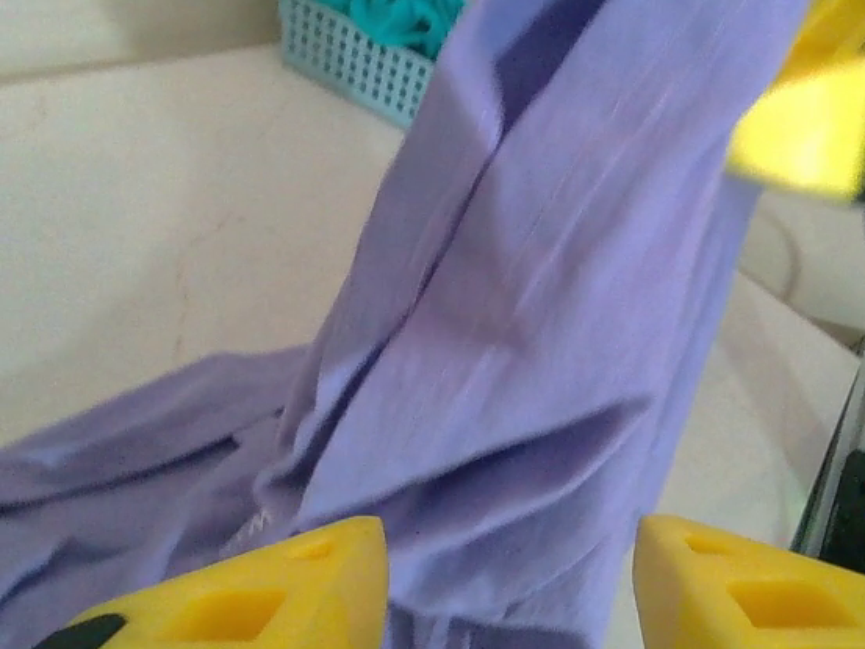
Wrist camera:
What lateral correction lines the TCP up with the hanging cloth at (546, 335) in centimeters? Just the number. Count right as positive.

0.7

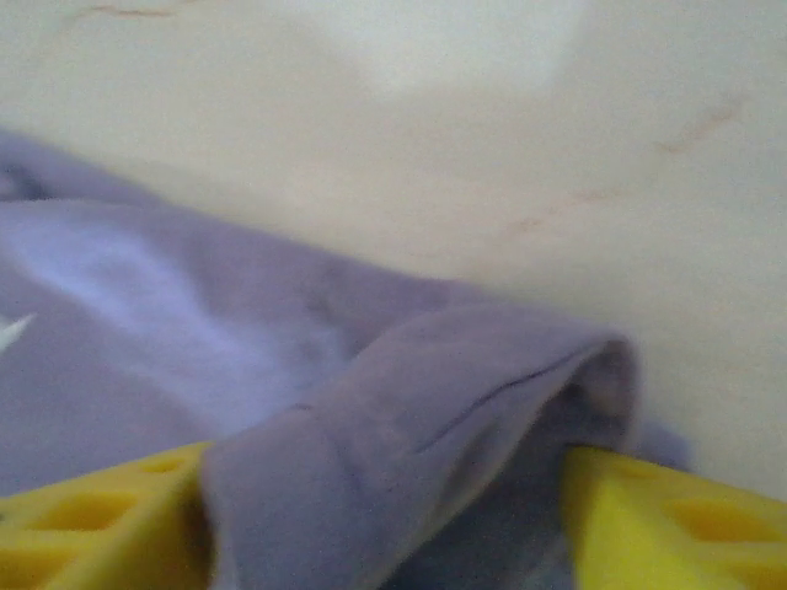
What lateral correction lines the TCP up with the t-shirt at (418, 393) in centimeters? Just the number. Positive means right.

0.3

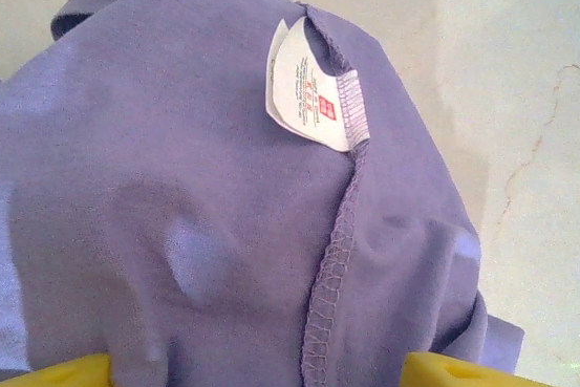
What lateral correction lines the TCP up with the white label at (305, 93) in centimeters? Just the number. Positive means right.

1.3

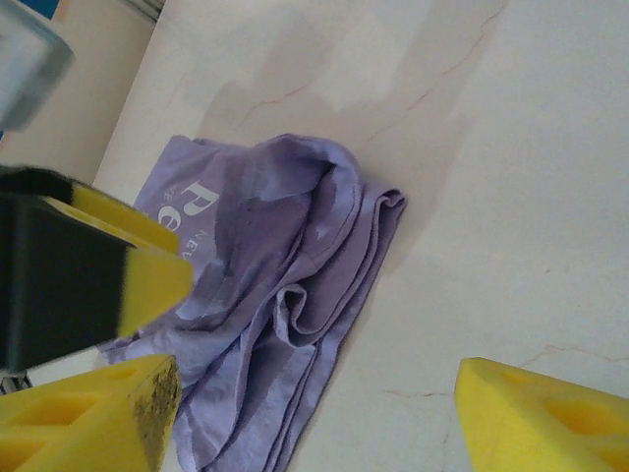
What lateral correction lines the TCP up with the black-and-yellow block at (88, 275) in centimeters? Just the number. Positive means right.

-8.0

